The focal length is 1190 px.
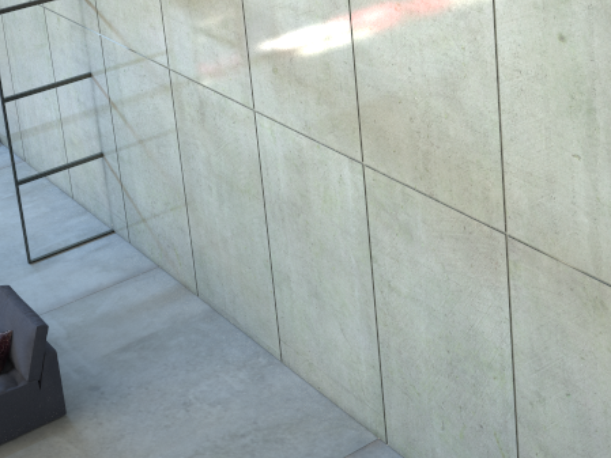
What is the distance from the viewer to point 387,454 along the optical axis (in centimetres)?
939

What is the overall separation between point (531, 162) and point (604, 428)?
61.9 inches

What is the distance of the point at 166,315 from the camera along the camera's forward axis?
11.3m

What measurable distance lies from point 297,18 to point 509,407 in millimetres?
2939

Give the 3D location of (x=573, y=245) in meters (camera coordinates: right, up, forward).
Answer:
(1.50, -0.08, 6.90)

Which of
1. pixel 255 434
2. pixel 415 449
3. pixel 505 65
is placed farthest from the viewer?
pixel 255 434

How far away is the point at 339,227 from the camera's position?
8.98 m

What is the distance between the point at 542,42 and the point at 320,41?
7.26 feet

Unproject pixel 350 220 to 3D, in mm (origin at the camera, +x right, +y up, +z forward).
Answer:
(323, 64, 8822)

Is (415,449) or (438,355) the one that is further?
(415,449)

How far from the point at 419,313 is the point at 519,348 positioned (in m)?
0.97

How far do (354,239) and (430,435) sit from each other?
1.43 meters

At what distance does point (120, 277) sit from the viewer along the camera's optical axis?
12029 mm

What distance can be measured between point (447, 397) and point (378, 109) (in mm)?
2018

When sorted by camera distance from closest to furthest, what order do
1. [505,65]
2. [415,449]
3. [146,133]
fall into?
[505,65] → [415,449] → [146,133]

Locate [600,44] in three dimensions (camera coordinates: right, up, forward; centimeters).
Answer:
(153, 94, 614)

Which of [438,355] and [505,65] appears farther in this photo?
[438,355]

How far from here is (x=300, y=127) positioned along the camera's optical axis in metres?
8.96

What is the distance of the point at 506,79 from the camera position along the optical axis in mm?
6844

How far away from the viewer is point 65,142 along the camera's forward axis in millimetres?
12200

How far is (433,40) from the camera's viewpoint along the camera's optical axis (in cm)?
727

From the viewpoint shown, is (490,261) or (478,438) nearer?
(490,261)

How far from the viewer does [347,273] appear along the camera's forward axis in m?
9.11
